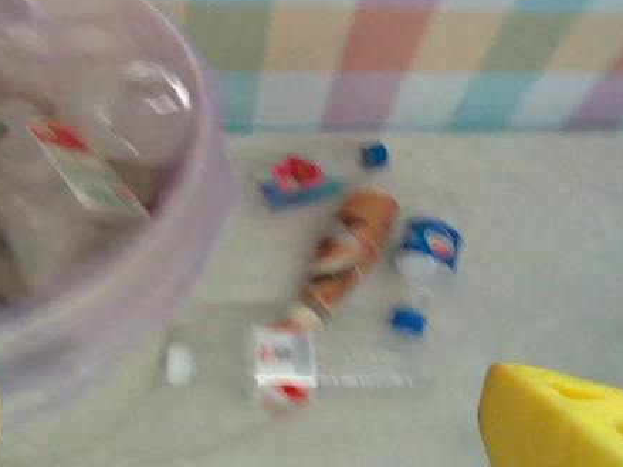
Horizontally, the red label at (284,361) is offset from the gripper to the right.
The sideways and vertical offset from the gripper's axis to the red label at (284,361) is 4 cm to the right and 26 cm down.
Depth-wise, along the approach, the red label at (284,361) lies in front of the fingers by 28 cm.
